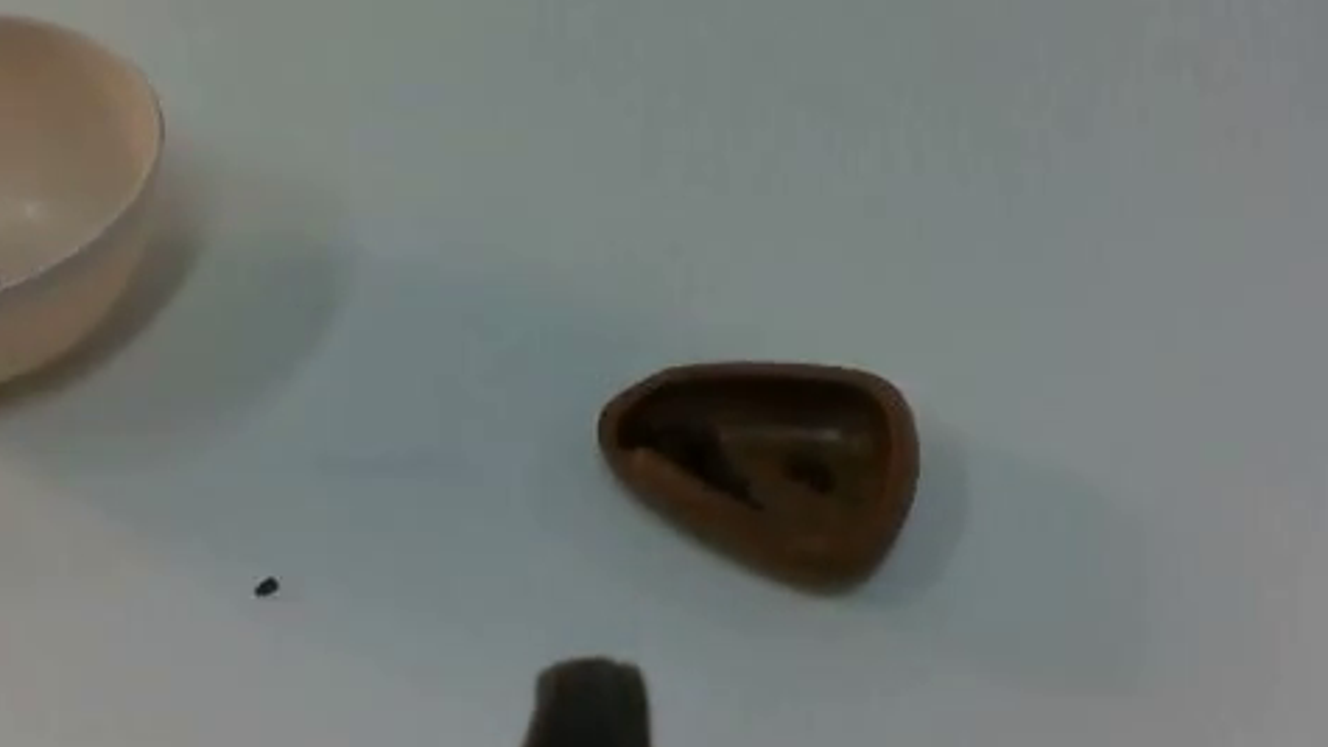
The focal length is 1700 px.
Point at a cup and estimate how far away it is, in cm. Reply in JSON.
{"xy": [761, 465], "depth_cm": 52.3}
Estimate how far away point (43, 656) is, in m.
0.481
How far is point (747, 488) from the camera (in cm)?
51.7
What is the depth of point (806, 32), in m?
0.690
